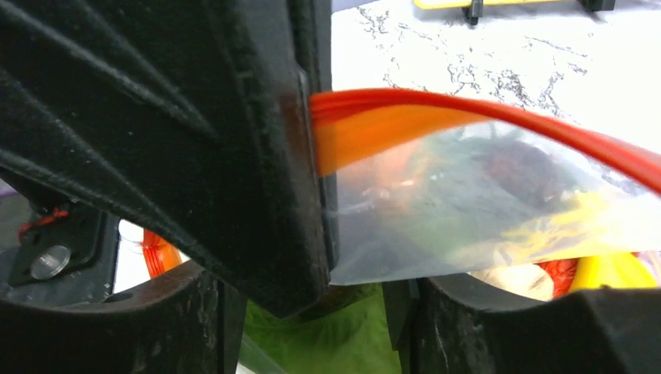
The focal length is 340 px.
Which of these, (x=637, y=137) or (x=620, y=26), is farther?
(x=620, y=26)

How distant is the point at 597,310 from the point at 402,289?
7.0 centimetres

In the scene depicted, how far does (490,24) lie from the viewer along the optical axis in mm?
443

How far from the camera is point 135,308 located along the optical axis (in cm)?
6.1

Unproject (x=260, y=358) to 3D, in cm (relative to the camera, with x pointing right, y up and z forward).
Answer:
(-4.0, -9.3, 18.5)

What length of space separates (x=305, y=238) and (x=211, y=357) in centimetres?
6.1

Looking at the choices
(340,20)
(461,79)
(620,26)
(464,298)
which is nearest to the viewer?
(464,298)

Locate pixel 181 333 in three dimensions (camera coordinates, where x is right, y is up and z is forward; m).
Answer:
(-0.032, -0.031, 0.072)

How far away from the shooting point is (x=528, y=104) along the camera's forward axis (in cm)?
33.3

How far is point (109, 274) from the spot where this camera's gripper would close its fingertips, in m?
0.22

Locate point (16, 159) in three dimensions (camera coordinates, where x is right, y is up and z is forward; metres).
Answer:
(-0.045, 0.004, 0.047)

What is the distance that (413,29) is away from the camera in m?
0.46

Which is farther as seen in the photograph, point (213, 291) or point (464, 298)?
point (213, 291)

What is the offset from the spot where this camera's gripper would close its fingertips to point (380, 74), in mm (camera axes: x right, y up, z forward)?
(64, 155, 252)

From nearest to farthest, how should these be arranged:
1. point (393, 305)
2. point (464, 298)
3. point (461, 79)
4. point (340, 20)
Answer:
point (464, 298) → point (393, 305) → point (461, 79) → point (340, 20)

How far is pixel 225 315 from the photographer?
0.10 m

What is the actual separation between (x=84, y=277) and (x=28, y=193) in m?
0.10

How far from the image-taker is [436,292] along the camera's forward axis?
7.4 cm

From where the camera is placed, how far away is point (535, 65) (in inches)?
14.68

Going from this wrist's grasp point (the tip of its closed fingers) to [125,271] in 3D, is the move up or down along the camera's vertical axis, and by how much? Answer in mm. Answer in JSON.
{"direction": "down", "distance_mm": 48}

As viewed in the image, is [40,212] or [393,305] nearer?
[393,305]

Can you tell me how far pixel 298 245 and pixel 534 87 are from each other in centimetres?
38.3

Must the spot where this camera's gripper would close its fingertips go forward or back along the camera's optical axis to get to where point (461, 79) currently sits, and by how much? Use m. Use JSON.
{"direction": "forward", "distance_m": 0.224}

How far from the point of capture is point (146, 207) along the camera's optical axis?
5.4 cm

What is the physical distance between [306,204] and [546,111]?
1.155 feet

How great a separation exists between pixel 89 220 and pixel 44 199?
4.9 cm

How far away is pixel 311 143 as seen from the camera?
0.165ft
